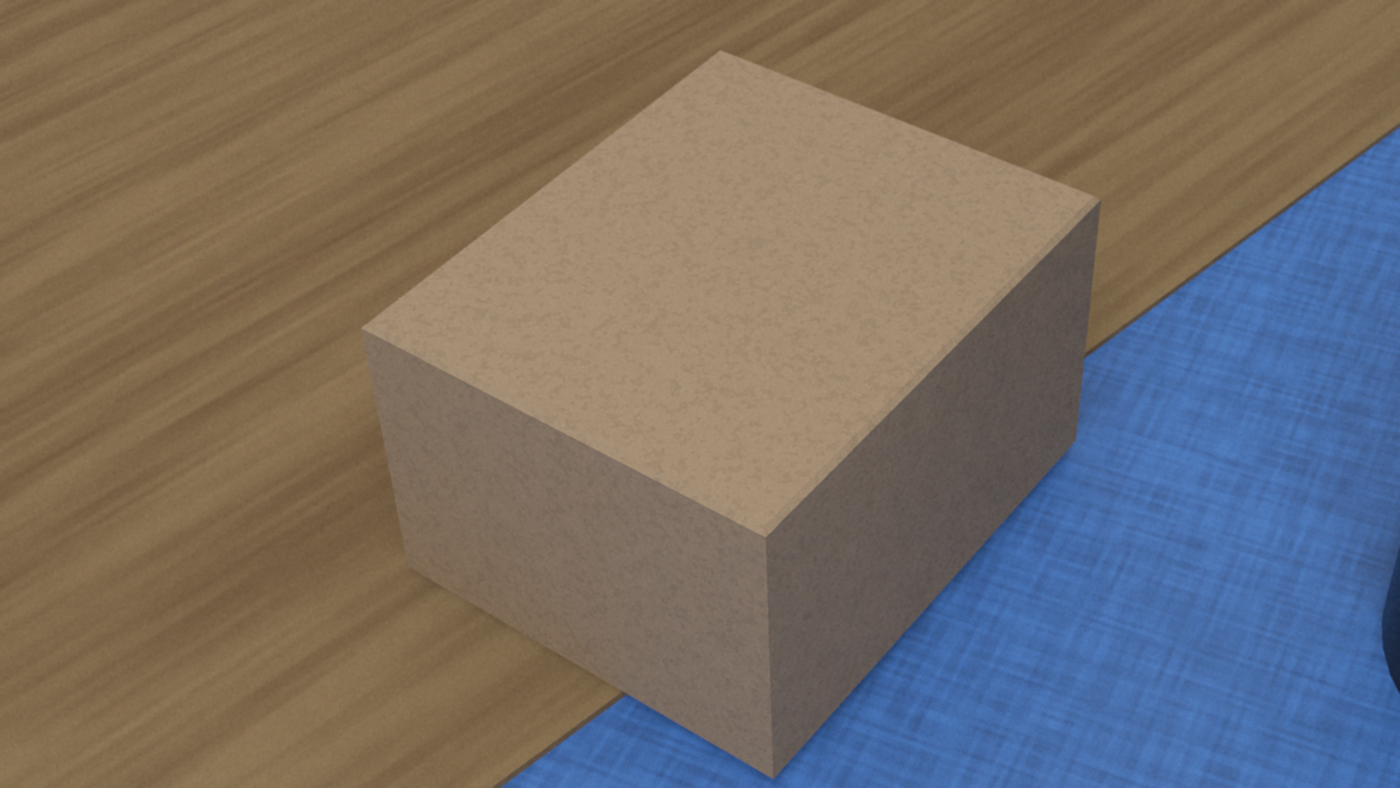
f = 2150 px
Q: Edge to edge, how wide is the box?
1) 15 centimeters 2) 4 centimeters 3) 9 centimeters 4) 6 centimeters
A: 3
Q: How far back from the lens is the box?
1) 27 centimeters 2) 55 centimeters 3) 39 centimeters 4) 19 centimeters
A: 1
